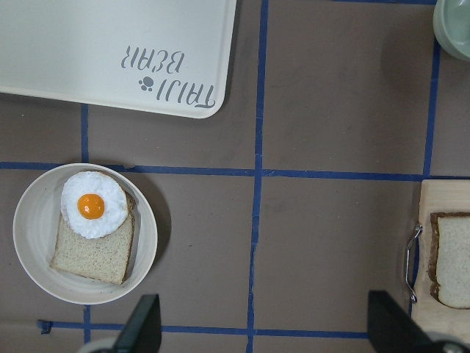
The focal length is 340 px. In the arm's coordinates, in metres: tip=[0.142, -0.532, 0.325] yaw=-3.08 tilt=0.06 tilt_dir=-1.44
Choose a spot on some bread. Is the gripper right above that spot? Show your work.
Bread: at (449, 260)
Going straight down, the gripper lands at: (246, 205)
Error right in the image ≈ 0.276 m
Error up in the image ≈ -0.079 m
Image right, in the arm's axes = (cos(yaw), sin(yaw)) = (cos(-3.08), sin(-3.08)) = (-0.998, -0.062)
Image up, in the arm's axes = (-sin(yaw), cos(yaw)) = (0.062, -0.998)
Move = error right · image right + error up · image up = 0.276 · (-0.998, -0.062) + (-0.079) · (0.062, -0.998) = (-0.280, 0.062) m
Goal = tip + move = (0.142, -0.532) + (-0.280, 0.062) = (-0.138, -0.470) m
Distance to move = √((-0.280)² + 0.062²) = 0.287 m
Lined up (within 0.02 m)? 0.287 ≥ 0.02, so no
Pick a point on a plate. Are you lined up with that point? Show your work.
Plate: at (38, 209)
Going straight down, the gripper lands at: (246, 205)
Error right in the image ≈ -0.293 m
Error up in the image ≈ 0.004 m
Image right, in the arm's axes = (cos(yaw), sin(yaw)) = (cos(-3.08), sin(-3.08)) = (-0.998, -0.062)
Image up, in the arm's axes = (-sin(yaw), cos(yaw)) = (0.062, -0.998)
Move = error right · image right + error up · image up = -0.293 · (-0.998, -0.062) + 0.004 · (0.062, -0.998) = (0.293, 0.014) m
Goal = tip + move = (0.142, -0.532) + (0.293, 0.014) = (0.435, -0.518) m
Distance to move = √(0.293² + 0.014²) = 0.293 m
Lined up (within 0.02 m)? 0.293 ≥ 0.02, so no
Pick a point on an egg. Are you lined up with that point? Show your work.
Egg: at (93, 201)
Going straight down, the gripper lands at: (246, 205)
Error right in the image ≈ -0.205 m
Error up in the image ≈ 0.015 m
Image right, in the arm's axes = (cos(yaw), sin(yaw)) = (cos(-3.08), sin(-3.08)) = (-0.998, -0.062)
Image up, in the arm's axes = (-sin(yaw), cos(yaw)) = (0.062, -0.998)
Move = error right · image right + error up · image up = -0.205 · (-0.998, -0.062) + 0.015 · (0.062, -0.998) = (0.206, -0.002) m
Goal = tip + move = (0.142, -0.532) + (0.206, -0.002) = (0.348, -0.534) m
Distance to move = √(0.206² + (-0.002)²) = 0.206 m
Lined up (within 0.02 m)? 0.206 ≥ 0.02, so no
